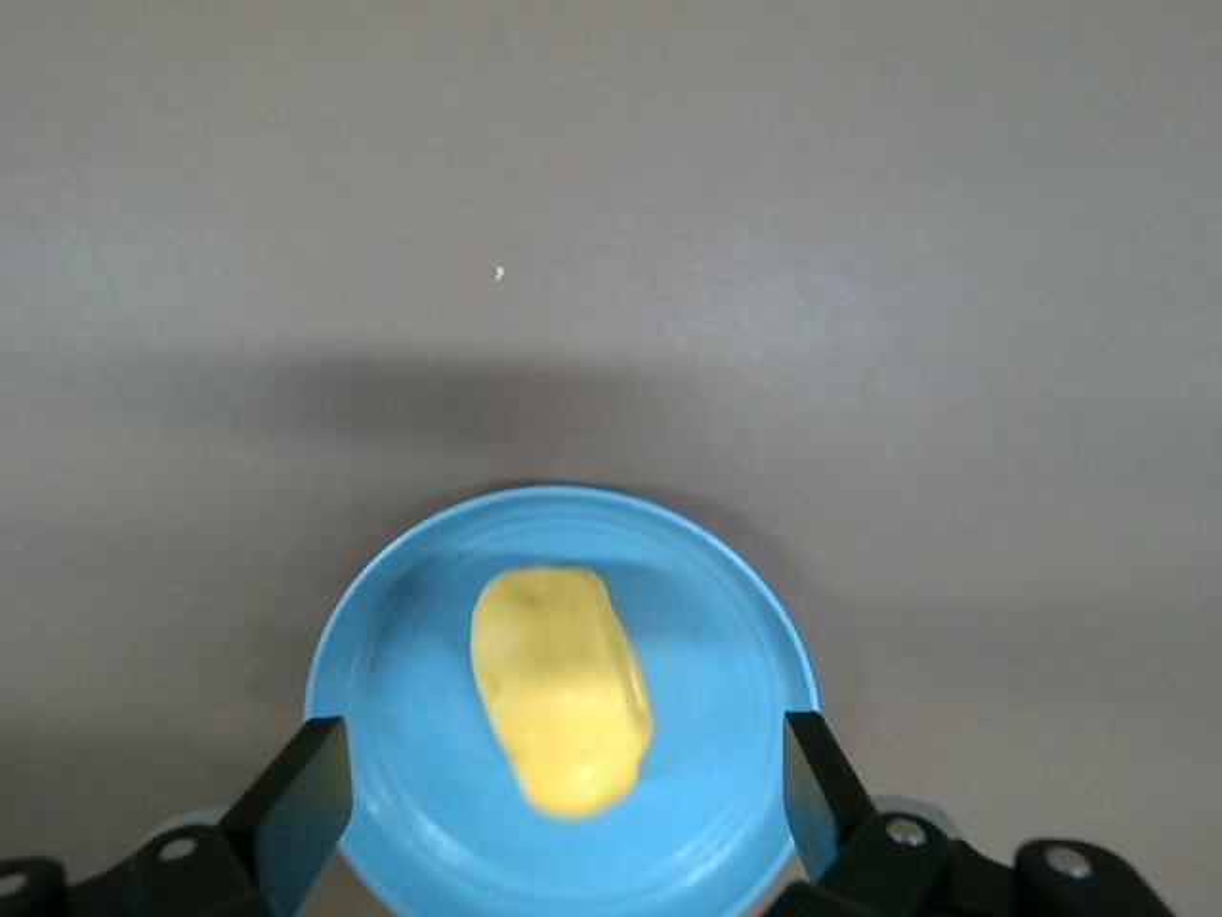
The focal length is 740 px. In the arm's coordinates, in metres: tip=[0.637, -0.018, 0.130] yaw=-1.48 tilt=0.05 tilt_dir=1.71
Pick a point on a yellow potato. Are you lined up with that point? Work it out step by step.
Yellow potato: at (554, 660)
Where the gripper would land: (595, 597)
Offset right in the image ≈ -0.014 m
Offset up in the image ≈ -0.017 m
Image right, in the arm's axes = (cos(yaw), sin(yaw)) = (cos(-1.48), sin(-1.48)) = (0.091, -0.996)
Image up, in the arm's axes = (-sin(yaw), cos(yaw)) = (0.996, 0.091)
Move = offset right * image right + offset up * image up = -0.014 * (0.091, -0.996) + (-0.017) * (0.996, 0.091) = (-0.018, 0.012) m
Goal = tip + move = (0.637, -0.018) + (-0.018, 0.012) = (0.619, -0.006) m
Distance to move = sqrt((-0.018)^2 + 0.012^2) = 0.022 m
Lined up (within 0.02 m)? 0.022 >= 0.02, so no
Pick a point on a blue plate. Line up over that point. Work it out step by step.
Blue plate: at (443, 839)
Where the gripper would land: (595, 597)
Offset right in the image ≈ -0.067 m
Offset up in the image ≈ -0.110 m
Image right, in the arm's axes = (cos(yaw), sin(yaw)) = (cos(-1.48), sin(-1.48)) = (0.091, -0.996)
Image up, in the arm's axes = (-sin(yaw), cos(yaw)) = (0.996, 0.091)
Move = offset right * image right + offset up * image up = -0.067 * (0.091, -0.996) + (-0.110) * (0.996, 0.091) = (-0.116, 0.057) m
Goal = tip + move = (0.637, -0.018) + (-0.116, 0.057) = (0.521, 0.039) m
Distance to move = sqrt((-0.116)^2 + 0.057^2) = 0.129 m
Already lined up (within 0.02 m)? 0.129 >= 0.02, so no
